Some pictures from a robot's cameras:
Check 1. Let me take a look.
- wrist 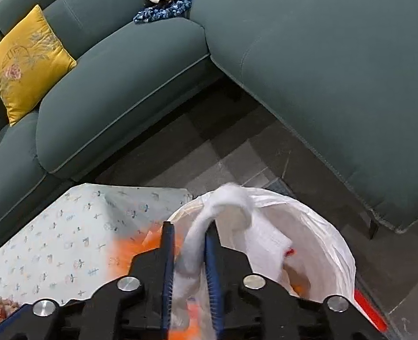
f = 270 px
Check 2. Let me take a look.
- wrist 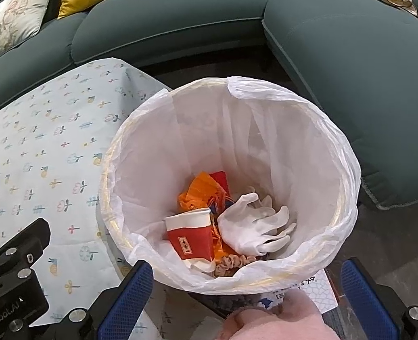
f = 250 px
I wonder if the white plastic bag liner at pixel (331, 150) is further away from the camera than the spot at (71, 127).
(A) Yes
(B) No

(B)

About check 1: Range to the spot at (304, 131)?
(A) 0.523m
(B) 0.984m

(A)

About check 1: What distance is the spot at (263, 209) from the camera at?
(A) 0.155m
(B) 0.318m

(B)

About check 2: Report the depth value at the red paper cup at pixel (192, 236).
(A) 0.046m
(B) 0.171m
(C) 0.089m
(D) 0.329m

(D)

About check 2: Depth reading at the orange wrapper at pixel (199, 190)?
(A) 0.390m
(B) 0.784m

(A)

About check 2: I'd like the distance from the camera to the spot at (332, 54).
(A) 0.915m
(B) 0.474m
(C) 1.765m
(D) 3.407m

(B)

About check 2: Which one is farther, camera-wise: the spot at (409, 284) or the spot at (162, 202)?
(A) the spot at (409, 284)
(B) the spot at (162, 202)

(A)

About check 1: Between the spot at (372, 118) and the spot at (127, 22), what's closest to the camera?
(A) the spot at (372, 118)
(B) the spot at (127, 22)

(A)

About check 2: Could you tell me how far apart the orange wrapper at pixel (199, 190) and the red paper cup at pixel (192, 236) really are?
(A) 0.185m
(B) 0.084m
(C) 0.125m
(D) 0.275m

(B)

